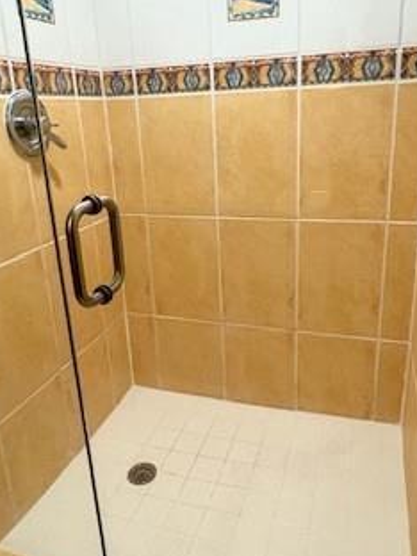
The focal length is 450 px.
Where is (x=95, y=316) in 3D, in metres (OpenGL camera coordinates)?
(-0.38, -0.12, -1.53)

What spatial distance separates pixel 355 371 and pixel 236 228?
62 centimetres

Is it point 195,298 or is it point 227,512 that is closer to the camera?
point 227,512

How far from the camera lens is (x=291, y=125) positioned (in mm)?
1297

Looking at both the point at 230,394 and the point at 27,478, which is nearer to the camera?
the point at 27,478

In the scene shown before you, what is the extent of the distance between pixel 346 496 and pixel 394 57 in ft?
3.98

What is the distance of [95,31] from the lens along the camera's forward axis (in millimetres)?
1376

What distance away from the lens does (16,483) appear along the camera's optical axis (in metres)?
1.27

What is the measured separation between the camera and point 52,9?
121 centimetres

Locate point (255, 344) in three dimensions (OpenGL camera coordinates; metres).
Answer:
(0.17, -0.23, -1.59)

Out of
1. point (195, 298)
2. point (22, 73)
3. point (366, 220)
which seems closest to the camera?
point (22, 73)

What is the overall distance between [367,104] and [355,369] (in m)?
0.84

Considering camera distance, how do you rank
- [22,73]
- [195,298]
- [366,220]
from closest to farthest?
[22,73]
[366,220]
[195,298]

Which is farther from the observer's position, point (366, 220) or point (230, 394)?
point (230, 394)

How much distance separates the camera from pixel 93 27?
1.37 m

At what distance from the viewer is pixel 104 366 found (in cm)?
161

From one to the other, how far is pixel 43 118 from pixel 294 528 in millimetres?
1281

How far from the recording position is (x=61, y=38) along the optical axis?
1.25 m

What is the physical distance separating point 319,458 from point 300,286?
1.78ft

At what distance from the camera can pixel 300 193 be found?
53.6 inches

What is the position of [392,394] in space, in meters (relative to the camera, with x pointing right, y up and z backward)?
(0.61, -0.38, -1.50)

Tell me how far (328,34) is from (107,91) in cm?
70

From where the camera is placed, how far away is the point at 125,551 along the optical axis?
1.18m
